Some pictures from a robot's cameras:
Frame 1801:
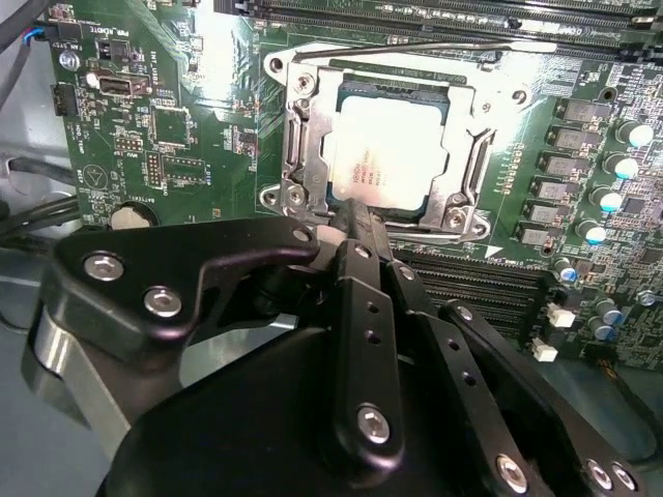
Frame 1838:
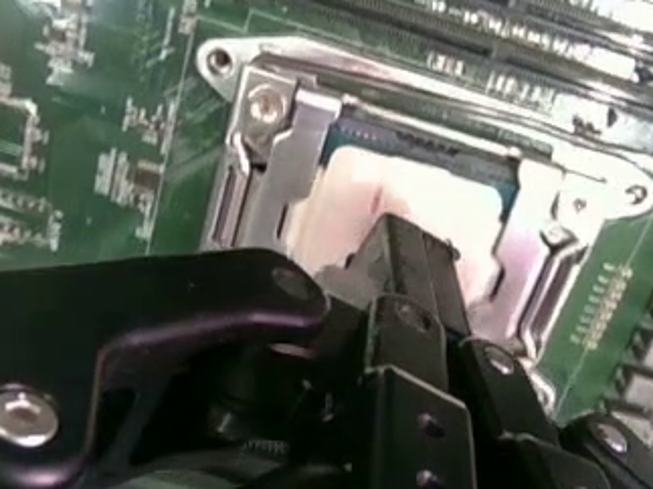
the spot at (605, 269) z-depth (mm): 185
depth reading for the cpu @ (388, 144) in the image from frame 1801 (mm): 164
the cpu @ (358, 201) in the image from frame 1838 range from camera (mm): 177
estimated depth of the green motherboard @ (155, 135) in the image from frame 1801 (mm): 182
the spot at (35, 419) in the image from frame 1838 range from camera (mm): 70
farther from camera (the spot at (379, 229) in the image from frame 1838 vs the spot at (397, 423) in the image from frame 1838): spot at (379, 229) in the image from frame 1838
